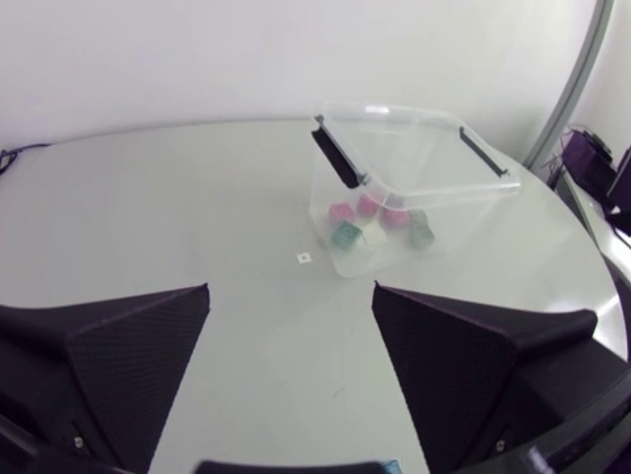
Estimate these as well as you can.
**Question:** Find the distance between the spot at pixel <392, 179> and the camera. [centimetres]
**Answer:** The depth is 51.9 cm.

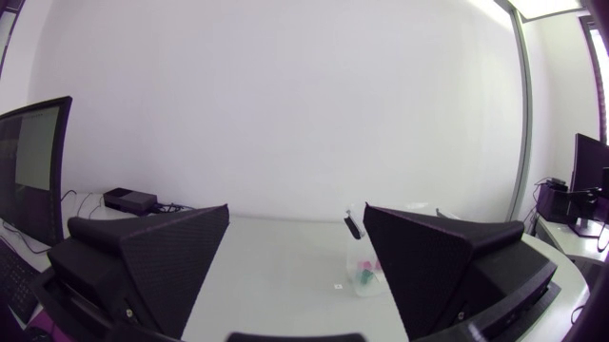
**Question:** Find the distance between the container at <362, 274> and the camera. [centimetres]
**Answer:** The depth is 38.8 cm.

